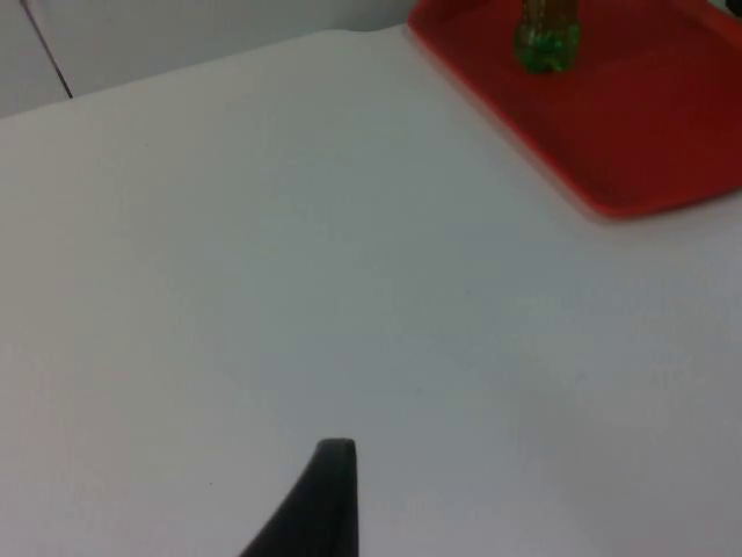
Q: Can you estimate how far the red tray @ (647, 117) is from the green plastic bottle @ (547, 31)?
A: Looks like 0.115 metres.
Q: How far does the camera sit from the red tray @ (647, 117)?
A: Its depth is about 0.601 metres.
